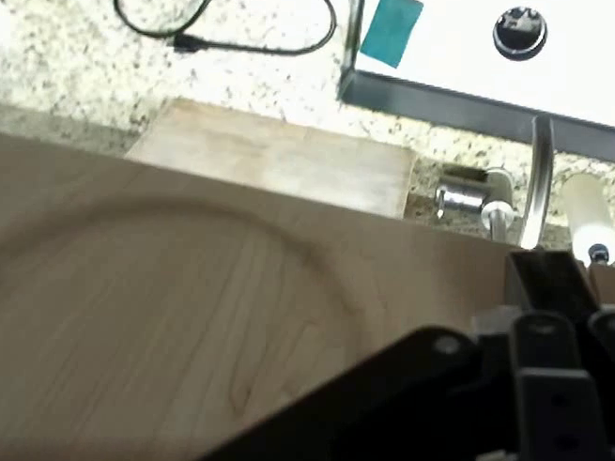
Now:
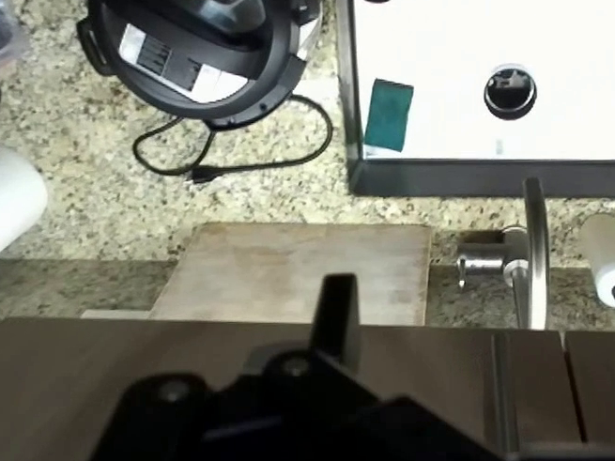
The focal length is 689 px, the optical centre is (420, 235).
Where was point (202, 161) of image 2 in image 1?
[188, 29]
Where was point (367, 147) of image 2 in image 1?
[362, 57]
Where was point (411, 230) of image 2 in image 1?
[394, 151]
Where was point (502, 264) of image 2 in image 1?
[482, 203]
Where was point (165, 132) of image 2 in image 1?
out of view
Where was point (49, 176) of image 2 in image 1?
[11, 8]
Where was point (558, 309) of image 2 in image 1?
hidden
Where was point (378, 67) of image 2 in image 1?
out of view
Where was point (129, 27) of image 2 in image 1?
out of view
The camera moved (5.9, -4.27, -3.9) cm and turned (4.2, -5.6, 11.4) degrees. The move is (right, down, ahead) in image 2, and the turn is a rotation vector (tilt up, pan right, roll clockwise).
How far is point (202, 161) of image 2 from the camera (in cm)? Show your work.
Same point in image 1: (188, 29)
Lens distortion: small
Without the rotation = (188, 29) rotated by (-4.2, 5.6, -11.4) degrees = (234, 129)
Parallax in x = 234 - 202 = 32 px
Pixels from centre = 234 - 420 = -186 px
Depth = (focal length * move right - pixels from centre * move ahead) / parallax = (689 * 5.9 - (-186) * (-3.9)) / 32 = (4065.1 - 725.4) / 32 = 3339.7 / 32 = 104.4 cm
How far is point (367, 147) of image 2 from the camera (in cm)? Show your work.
Same point in image 1: (362, 57)
Lens distortion: small
Without the rotation = (362, 57) rotated by (-4.2, 5.6, -11.4) degrees = (401, 118)
Parallax in x = 401 - 367 = 34 px
Pixels from centre = 401 - 420 = -19 px
Depth = (focal length * move right - pixels from centre * move ahead) / parallax = (689 * 5.9 - (-19) * (-3.9)) / 34 = (4065.1 - 74.1) / 34 = 3991 / 34 = 117.4 cm
